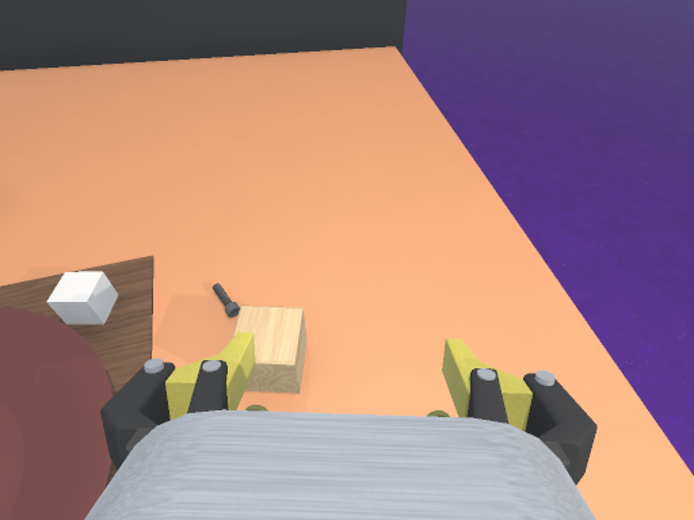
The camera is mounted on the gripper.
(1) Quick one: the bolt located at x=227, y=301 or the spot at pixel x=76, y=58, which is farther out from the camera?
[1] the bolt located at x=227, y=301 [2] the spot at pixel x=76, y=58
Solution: [2] the spot at pixel x=76, y=58
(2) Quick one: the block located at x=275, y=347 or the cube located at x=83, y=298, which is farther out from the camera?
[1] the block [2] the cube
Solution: [2] the cube
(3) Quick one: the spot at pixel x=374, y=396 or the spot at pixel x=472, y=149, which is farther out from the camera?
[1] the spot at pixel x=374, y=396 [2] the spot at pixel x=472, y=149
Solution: [2] the spot at pixel x=472, y=149
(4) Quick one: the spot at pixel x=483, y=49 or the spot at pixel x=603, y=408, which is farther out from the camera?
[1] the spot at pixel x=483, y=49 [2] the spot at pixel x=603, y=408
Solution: [1] the spot at pixel x=483, y=49
